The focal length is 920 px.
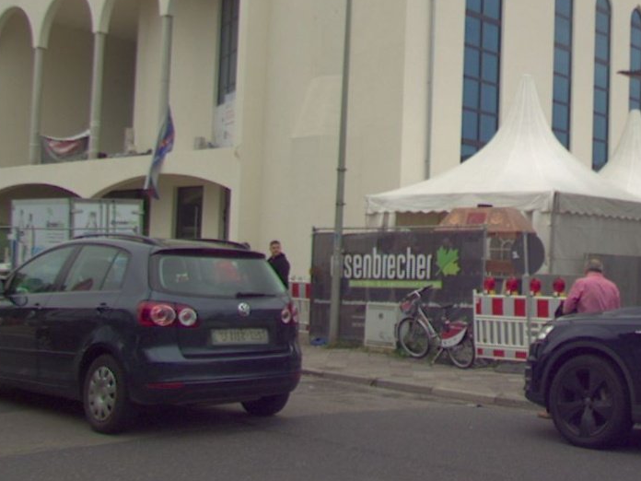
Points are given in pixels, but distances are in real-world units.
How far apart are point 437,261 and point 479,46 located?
1208cm

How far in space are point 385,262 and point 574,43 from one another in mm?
16061

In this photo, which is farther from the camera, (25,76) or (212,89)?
(25,76)

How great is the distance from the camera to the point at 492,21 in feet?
83.8

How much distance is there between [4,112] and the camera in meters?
40.3

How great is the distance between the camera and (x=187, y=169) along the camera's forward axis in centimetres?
2887

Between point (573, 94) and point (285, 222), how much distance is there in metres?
9.97

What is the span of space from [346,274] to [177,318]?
848 centimetres

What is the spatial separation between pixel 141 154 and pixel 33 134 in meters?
8.88

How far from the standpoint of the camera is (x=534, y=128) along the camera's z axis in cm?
1989

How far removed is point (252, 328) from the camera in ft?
24.5

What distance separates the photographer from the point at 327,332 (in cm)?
783

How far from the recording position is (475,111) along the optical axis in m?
25.0

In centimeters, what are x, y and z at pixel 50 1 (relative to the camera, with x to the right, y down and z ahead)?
(-974, -861, 3590)

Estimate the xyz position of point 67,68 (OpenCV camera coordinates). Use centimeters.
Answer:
(-1065, -725, 4204)

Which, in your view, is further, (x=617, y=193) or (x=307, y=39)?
(x=307, y=39)

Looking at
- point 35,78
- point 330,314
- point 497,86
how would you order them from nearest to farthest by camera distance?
point 330,314 → point 497,86 → point 35,78

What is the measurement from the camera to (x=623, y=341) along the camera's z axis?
23.5 feet

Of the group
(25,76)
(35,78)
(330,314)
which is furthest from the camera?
(25,76)

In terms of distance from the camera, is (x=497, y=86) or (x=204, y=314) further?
(x=497, y=86)

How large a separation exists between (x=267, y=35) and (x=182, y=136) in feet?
21.4

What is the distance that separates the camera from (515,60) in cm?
2602

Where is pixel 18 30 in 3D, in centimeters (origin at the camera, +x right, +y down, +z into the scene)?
(-1221, -849, 4063)
